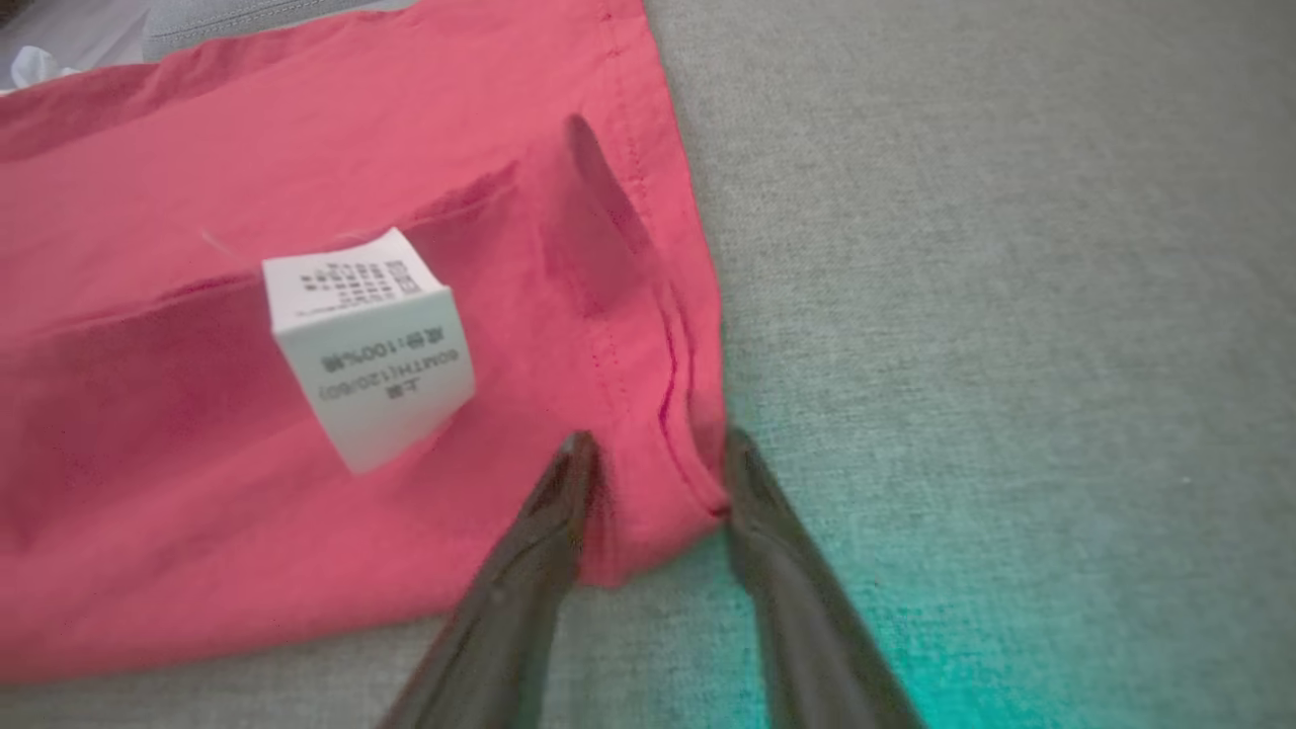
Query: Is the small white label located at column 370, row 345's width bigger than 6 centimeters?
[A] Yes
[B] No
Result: [B]
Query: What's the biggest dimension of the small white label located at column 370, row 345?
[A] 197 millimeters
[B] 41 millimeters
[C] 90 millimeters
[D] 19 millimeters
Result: [B]
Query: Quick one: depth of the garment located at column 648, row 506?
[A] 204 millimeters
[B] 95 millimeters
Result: [B]
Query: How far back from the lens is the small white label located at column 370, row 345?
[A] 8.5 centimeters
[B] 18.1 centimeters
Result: [A]
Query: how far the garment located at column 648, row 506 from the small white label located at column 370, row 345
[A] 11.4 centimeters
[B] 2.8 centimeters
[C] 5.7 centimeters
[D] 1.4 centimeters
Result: [C]
